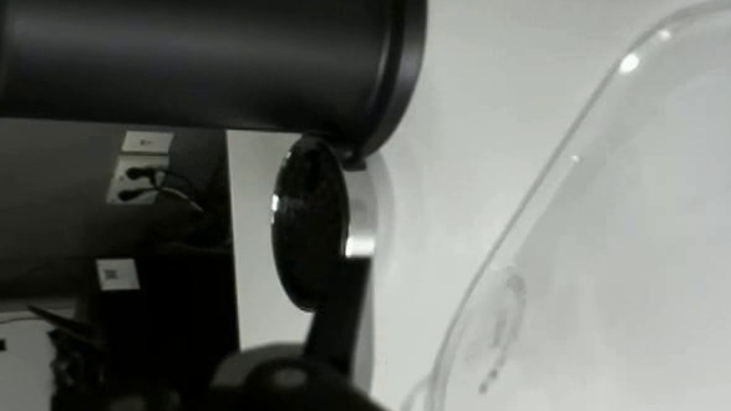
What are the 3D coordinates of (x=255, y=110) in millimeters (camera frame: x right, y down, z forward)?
(-53, -47, 455)

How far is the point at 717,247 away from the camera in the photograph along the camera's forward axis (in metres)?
0.293

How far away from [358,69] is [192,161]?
2.124 metres

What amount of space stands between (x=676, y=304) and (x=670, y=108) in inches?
2.68

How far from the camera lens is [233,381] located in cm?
12.1

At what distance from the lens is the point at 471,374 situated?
419mm

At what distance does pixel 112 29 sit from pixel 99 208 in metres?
2.206

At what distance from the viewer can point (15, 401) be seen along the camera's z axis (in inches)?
84.41

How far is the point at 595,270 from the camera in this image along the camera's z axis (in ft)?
1.130

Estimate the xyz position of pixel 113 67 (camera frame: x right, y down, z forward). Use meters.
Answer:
(-0.108, -0.060, 0.409)

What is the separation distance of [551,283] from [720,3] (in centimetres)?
13.2

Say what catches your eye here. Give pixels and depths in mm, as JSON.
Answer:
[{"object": "lid", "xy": [721, 234], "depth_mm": 291}]

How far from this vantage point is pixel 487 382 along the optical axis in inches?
16.05

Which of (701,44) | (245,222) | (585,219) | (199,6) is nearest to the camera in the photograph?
(701,44)

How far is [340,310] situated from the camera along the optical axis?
0.136 metres

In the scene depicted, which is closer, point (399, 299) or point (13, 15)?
point (13, 15)

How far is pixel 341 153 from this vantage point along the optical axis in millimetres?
470
